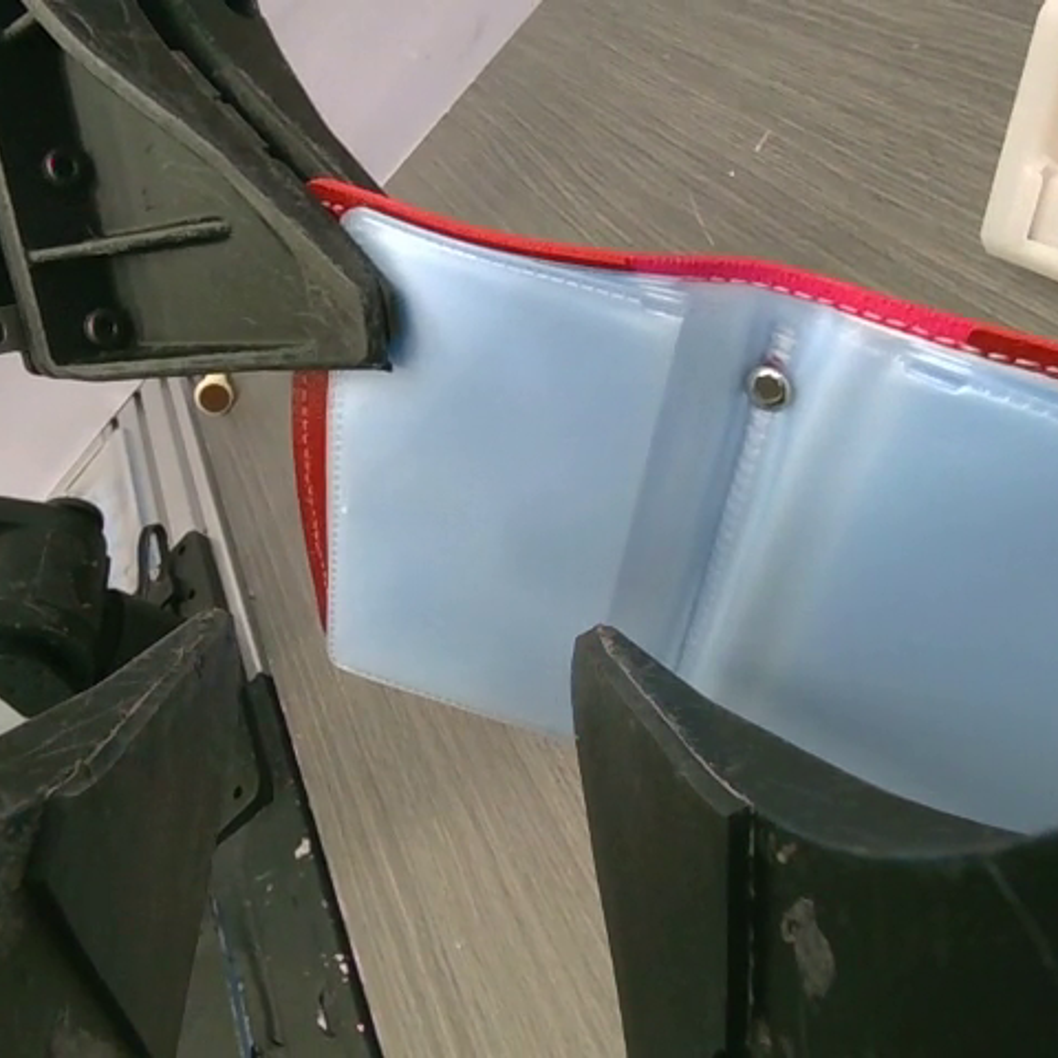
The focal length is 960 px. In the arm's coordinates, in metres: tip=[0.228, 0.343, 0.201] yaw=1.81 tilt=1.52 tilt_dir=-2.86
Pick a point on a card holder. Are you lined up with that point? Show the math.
Card holder: pixel (984, 571)
Where the gripper would land if lowered straight down: (521, 708)
Gap right in the image ≈ 0.077 m
Gap up in the image ≈ -0.012 m (measured parallel to the ground, though from here the point appears above the landing spot)
Image right, in the arm's axes = (cos(yaw), sin(yaw)) = (cos(1.81), sin(1.81)) = (-0.237, 0.972)
Image up, in the arm's axes = (-sin(yaw), cos(yaw)) = (-0.972, -0.237)
Move = gap right × image right + gap up × image up = 0.077 × (-0.237, 0.972) + (-0.012) × (-0.972, -0.237) = (-0.007, 0.078) m
Target = tip + move = (0.228, 0.343) + (-0.007, 0.078) = (0.221, 0.421) m
Length of the move = √((-0.007)² + 0.078²) = 0.078 m
Lined up (within 0.02 m)? 0.078 ≥ 0.02, so no
